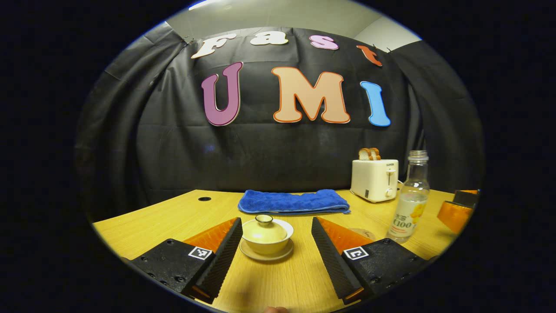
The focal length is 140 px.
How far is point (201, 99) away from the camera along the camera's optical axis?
57.7 cm

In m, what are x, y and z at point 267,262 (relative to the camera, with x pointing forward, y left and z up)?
(0.162, 0.016, -0.185)

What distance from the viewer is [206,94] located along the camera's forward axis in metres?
0.556

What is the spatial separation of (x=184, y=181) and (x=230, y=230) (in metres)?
0.657

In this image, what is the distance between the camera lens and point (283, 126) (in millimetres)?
566

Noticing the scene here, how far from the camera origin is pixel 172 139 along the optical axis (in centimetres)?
56.9

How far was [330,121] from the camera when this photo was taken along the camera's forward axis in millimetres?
554

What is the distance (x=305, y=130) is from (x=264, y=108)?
0.206 m

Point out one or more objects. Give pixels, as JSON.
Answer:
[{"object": "water bottle", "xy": [408, 208]}]

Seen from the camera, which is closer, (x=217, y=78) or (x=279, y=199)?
(x=279, y=199)

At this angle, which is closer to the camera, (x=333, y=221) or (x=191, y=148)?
(x=333, y=221)

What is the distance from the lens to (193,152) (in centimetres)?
59.4

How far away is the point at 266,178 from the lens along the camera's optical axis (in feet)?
1.962

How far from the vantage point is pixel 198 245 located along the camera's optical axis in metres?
0.075

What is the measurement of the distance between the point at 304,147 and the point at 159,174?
75.8 cm

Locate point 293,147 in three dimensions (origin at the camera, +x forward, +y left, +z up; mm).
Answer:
(576, -66, 58)

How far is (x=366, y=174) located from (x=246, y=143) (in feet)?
1.642

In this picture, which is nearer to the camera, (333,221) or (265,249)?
(265,249)
